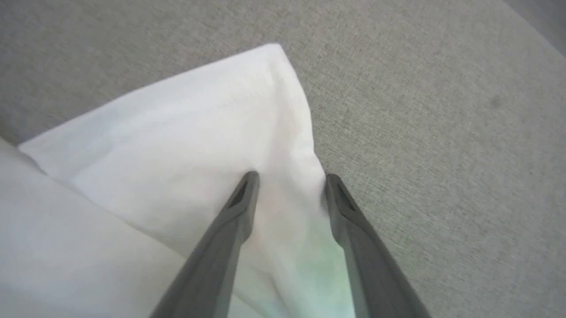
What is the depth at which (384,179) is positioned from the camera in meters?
0.103

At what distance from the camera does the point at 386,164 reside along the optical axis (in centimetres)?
10.4

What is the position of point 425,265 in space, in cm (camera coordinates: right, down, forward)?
(7.0, 5.3, 10.7)

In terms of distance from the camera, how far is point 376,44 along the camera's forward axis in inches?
4.14

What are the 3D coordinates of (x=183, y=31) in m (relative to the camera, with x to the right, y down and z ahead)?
(-0.042, -0.053, 0.089)

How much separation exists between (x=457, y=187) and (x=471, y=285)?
0.054 meters

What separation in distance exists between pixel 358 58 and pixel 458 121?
0.064 meters

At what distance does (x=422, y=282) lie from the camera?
10.6 centimetres

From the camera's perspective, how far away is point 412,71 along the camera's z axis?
0.109 meters

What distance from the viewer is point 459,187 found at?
0.368ft

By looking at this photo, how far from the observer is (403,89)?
107 millimetres

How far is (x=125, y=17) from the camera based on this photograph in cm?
8.4

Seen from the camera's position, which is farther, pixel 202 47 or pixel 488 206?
pixel 488 206

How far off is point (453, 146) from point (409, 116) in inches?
1.18

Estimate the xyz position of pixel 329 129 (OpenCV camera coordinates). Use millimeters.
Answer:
(21, -13, 99)

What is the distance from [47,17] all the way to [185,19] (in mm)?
53

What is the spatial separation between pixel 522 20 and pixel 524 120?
68 millimetres

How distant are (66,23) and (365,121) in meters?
0.131

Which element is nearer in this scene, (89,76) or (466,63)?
(89,76)

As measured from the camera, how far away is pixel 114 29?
0.273 ft
